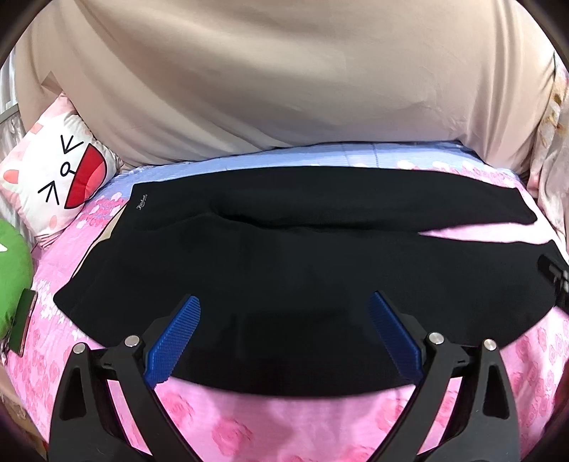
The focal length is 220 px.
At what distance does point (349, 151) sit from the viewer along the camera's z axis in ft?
1.474

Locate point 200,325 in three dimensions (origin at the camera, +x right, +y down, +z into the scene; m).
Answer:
(-0.080, 0.089, 0.184)

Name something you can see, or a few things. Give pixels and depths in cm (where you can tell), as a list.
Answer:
- green plush (11,270)
- phone (23,320)
- bed (285,419): 12.5 cm
- cat-face pillow (57,178)
- beige sheet (285,82): 29.0 cm

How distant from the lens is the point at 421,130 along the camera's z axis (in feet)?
1.211

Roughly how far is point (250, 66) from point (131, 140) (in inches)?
14.43

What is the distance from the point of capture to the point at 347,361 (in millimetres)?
152

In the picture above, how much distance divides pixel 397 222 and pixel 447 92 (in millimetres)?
290

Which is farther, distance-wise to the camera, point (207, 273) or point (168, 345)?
point (207, 273)

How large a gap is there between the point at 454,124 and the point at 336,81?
0.990ft

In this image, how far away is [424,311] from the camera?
17.3 cm

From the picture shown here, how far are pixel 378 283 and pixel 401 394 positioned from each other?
0.115 m

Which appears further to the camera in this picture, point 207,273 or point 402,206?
point 402,206

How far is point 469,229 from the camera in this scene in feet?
0.828

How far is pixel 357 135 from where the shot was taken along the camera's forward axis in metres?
0.409

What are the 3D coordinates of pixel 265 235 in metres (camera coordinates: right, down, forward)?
(-0.021, 0.004, 0.261)

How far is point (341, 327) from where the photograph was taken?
17.6 centimetres

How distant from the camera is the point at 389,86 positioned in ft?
0.939

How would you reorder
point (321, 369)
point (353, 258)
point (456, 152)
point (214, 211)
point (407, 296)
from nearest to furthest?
1. point (321, 369)
2. point (407, 296)
3. point (353, 258)
4. point (214, 211)
5. point (456, 152)
